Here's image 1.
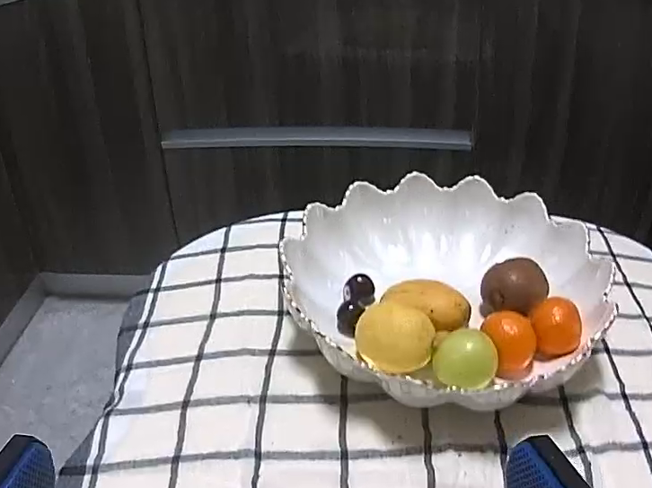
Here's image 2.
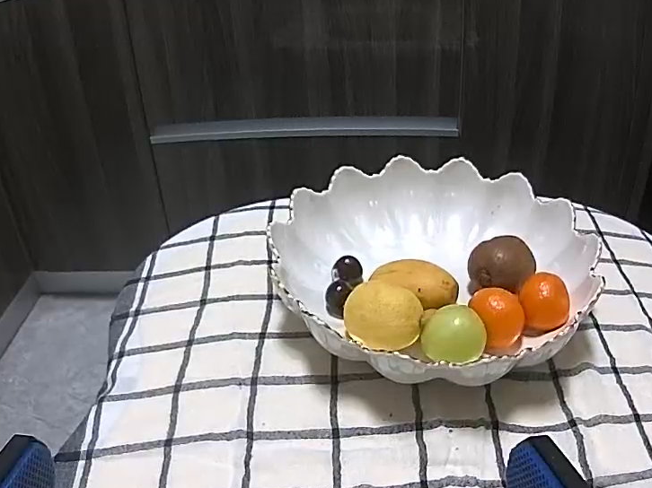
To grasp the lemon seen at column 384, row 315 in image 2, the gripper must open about 6.0cm.
